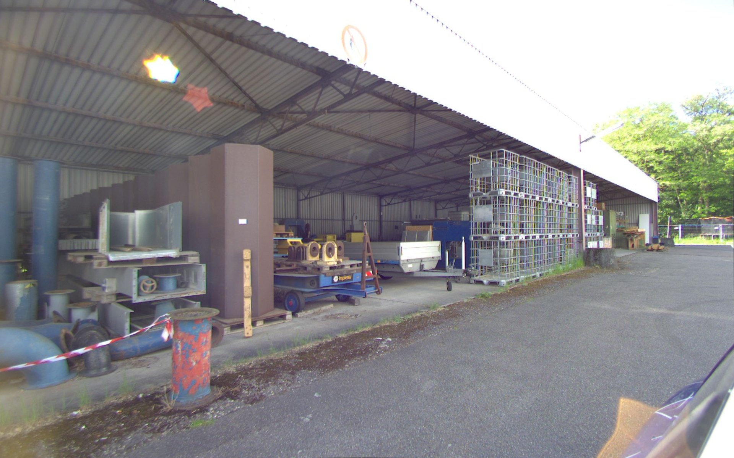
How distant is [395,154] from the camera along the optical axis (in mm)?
17890

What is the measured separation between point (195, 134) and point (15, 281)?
795cm

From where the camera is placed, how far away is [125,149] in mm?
13606

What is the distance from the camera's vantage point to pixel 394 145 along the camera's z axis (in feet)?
54.2

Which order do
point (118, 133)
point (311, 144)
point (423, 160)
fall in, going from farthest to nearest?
point (423, 160)
point (311, 144)
point (118, 133)

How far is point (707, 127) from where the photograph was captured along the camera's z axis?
4406 cm

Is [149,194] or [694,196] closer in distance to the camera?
[149,194]

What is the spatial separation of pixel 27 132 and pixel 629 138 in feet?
168

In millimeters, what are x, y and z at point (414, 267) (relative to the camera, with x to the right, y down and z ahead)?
(1323, 1041, 9474)

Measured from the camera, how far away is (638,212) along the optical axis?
35.9 meters

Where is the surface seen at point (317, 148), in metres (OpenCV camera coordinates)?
(-1.86, -3.08, 15.82)

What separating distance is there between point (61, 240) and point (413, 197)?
26.1 metres

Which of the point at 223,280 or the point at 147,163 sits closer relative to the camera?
the point at 223,280

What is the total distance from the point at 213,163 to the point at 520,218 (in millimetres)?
8267

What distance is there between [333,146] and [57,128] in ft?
30.1

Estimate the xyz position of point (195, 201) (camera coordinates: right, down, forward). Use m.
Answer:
(-2.79, -0.37, 6.36)

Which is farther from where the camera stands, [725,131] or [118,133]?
[725,131]

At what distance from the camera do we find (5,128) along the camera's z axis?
11198 millimetres

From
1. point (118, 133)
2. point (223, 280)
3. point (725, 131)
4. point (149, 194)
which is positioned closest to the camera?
point (223, 280)

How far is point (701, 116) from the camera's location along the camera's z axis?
47741mm

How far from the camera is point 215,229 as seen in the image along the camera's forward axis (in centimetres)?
579

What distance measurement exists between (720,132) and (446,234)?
2025 inches

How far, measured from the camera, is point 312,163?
18087 millimetres
